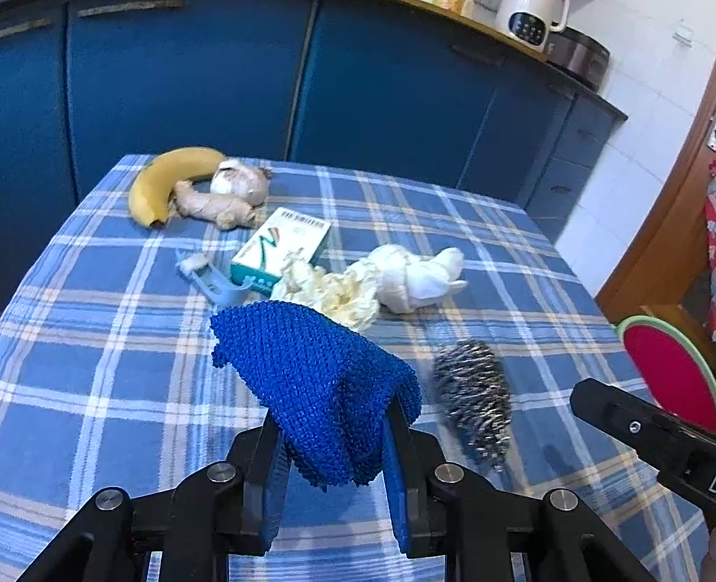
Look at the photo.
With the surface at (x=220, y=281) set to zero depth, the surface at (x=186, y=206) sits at 5.8 centimeters.
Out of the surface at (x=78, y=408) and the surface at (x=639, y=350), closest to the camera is the surface at (x=78, y=408).
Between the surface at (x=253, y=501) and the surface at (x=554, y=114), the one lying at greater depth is the surface at (x=554, y=114).
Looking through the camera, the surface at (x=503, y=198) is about 107.8 centimeters away.
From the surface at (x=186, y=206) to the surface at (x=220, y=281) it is 10.6 centimeters.
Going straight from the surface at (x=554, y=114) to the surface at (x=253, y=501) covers 118.6 centimeters.
